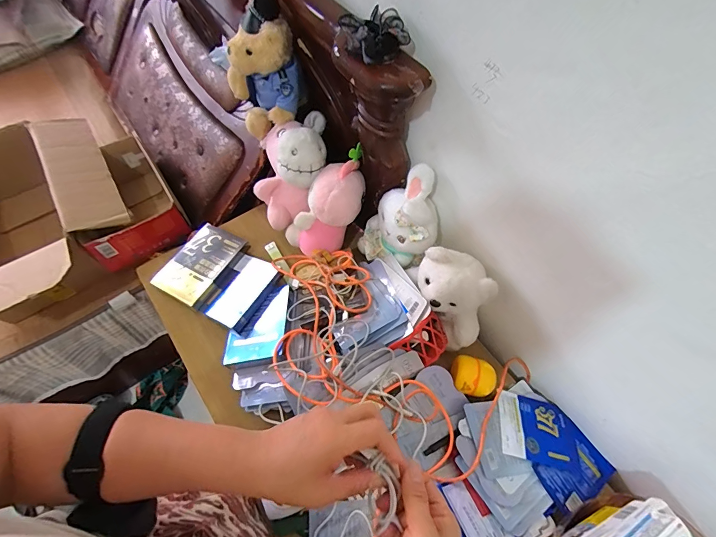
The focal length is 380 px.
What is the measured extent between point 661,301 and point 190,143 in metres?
0.987

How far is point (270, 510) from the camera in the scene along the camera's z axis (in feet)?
1.932

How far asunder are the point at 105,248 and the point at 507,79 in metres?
0.844

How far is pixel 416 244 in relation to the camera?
0.682 metres

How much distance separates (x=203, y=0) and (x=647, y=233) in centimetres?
142.6

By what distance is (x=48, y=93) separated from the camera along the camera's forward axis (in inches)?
49.89

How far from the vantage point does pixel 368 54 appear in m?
0.500

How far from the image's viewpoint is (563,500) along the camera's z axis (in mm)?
606

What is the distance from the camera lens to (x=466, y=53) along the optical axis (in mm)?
479

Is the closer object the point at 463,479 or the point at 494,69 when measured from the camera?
the point at 494,69

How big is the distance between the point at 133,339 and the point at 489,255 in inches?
37.14

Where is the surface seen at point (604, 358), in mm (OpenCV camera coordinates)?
(358, 130, 547)

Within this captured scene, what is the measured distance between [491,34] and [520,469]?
0.631m

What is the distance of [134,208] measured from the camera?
987 mm

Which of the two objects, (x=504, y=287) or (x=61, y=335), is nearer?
(x=504, y=287)

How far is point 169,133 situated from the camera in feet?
3.266

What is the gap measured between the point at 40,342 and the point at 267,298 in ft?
1.860

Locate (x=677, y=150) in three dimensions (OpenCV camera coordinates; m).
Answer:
(0.289, -0.107, 0.340)

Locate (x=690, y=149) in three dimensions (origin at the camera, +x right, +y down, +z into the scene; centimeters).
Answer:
(29.4, -10.5, 33.2)

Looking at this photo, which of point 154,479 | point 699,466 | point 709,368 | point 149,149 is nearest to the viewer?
point 154,479

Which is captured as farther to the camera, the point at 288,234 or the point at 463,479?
the point at 288,234

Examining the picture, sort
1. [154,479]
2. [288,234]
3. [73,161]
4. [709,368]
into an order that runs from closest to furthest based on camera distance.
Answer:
[154,479] < [709,368] < [288,234] < [73,161]

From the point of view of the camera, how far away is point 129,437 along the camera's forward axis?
31.3cm
